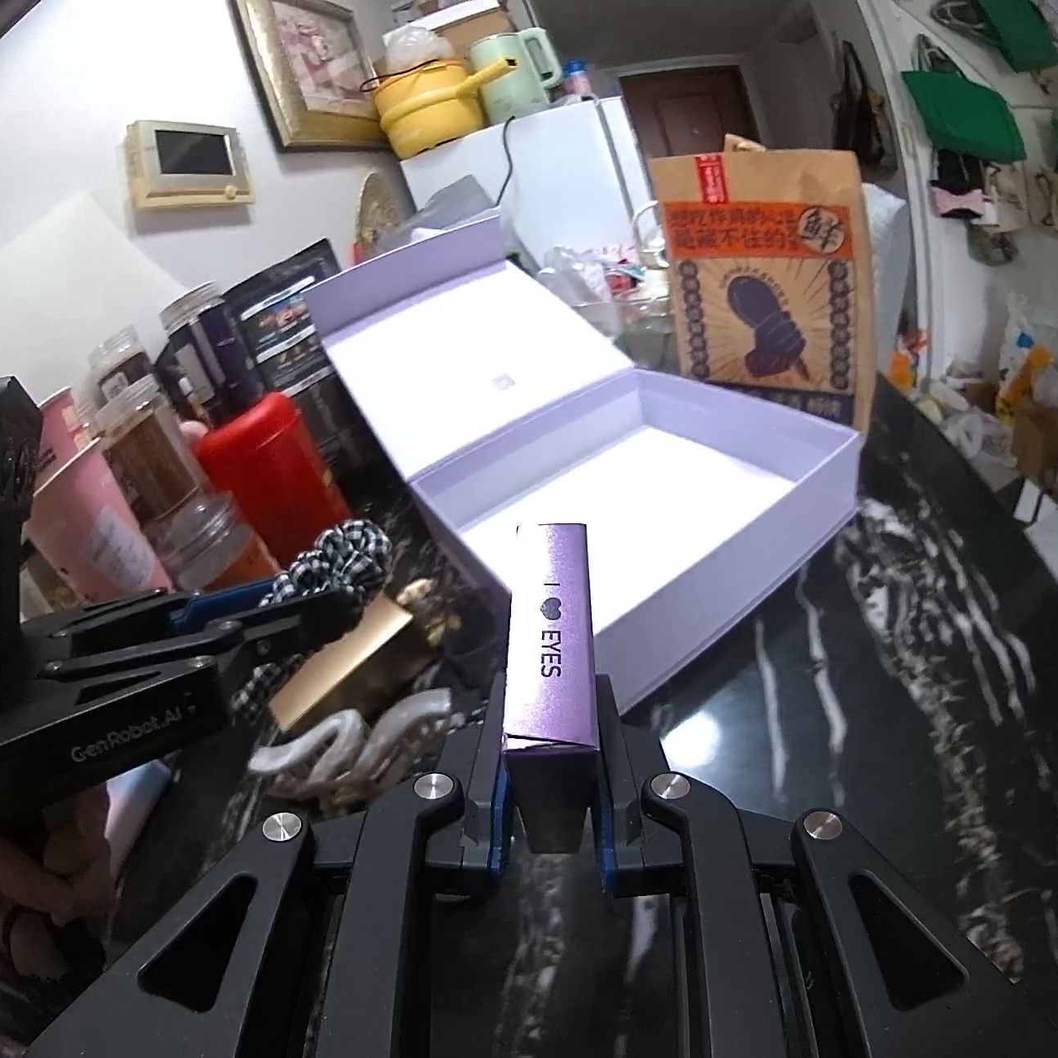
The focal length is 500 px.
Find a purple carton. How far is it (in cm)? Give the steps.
Position in the image: (550, 706)
Edge pixels: (505, 687), (594, 687)
Span in the image = 594 - 505 = 89 px
Actual span ≈ 1.4 cm
Distance from the camera = focal length * actual span / span in the image = 500 * 1.4 / 89 = 7.9 cm
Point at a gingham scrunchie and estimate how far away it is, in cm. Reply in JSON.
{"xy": [347, 560], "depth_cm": 17.7}
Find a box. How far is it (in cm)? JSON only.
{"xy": [509, 417], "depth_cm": 38.8}
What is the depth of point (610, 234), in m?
0.924
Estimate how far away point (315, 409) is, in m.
0.453
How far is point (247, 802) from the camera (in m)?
0.240
